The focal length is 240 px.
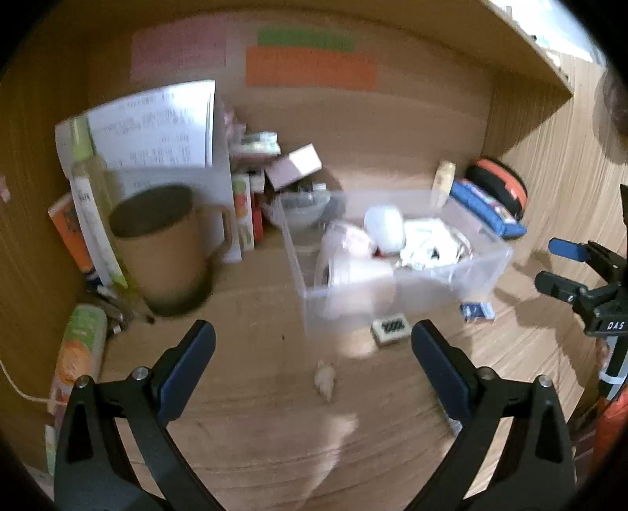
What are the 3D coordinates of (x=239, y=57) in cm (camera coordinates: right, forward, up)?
(-10.4, 24.2, 27.6)

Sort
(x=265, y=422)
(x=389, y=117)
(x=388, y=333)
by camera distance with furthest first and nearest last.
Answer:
(x=389, y=117) → (x=388, y=333) → (x=265, y=422)

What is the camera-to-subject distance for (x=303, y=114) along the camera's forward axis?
1.065ft

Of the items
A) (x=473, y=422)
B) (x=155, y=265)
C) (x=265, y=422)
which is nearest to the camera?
(x=473, y=422)

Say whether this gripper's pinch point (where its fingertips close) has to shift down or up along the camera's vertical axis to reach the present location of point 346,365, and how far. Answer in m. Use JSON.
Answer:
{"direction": "down", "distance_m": 0.063}

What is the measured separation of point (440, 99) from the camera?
0.350m

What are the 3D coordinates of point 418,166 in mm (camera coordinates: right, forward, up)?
(211, 434, 179)

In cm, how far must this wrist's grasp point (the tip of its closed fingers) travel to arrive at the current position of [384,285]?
8.2

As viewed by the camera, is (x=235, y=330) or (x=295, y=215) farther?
(x=295, y=215)

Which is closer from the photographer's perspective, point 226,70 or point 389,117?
point 226,70

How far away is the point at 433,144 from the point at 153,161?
47.7 cm

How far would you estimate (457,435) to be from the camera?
0.135 metres

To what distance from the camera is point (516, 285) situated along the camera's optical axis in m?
0.281

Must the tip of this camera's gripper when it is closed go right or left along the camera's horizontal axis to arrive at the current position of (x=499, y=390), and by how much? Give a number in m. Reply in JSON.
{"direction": "right", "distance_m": 0.058}

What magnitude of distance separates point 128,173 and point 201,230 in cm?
11.0

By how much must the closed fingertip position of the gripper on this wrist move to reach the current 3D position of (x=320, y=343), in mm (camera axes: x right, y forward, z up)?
(7, 85, -48)

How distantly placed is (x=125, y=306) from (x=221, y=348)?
0.137 metres

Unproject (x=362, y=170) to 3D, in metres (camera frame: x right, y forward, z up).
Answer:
(0.088, 0.410, 0.152)

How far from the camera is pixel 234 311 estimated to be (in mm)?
239

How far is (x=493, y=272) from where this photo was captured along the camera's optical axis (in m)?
0.236

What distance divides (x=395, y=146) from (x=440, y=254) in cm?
24.7

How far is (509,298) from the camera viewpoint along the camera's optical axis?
0.260 m

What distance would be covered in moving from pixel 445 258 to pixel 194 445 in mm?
309

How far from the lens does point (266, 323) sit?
0.230 meters

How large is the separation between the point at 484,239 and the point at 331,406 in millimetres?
268

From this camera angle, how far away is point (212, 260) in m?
0.258

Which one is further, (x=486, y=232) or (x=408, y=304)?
(x=486, y=232)
